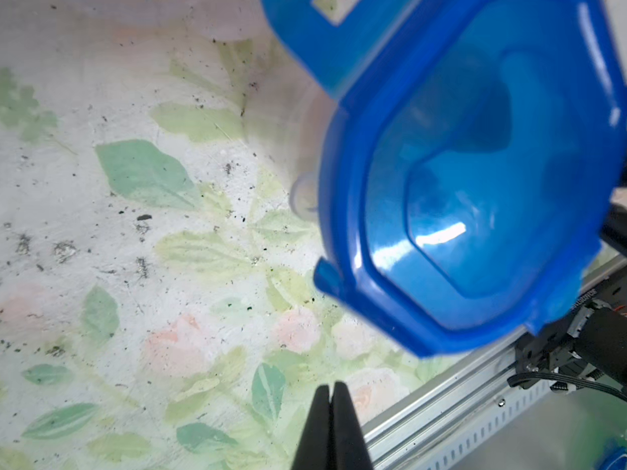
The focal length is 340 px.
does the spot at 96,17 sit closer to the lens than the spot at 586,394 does yes
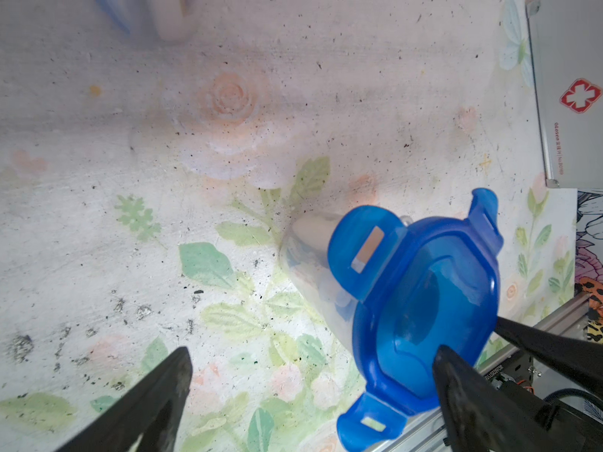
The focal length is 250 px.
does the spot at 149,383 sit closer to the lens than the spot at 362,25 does yes
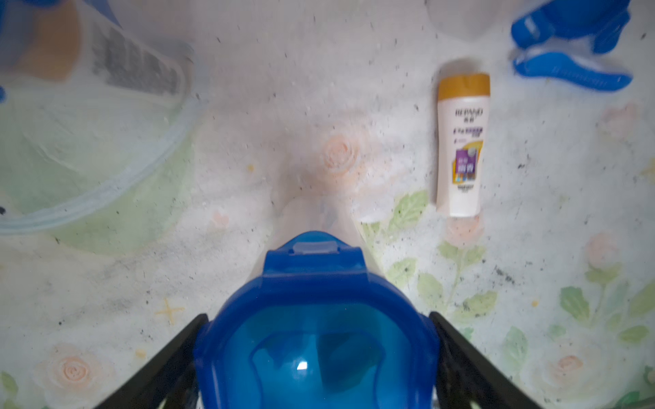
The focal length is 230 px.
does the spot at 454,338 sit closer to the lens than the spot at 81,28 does yes
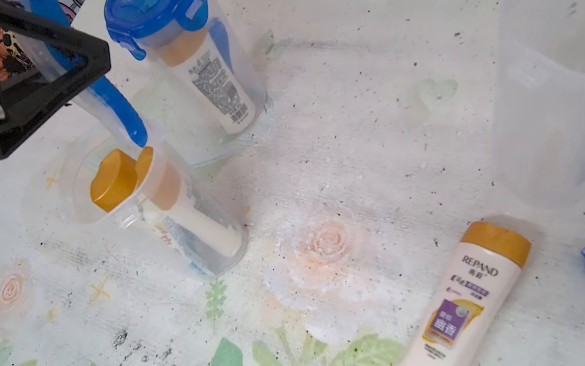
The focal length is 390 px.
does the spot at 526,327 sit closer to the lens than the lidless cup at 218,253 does yes
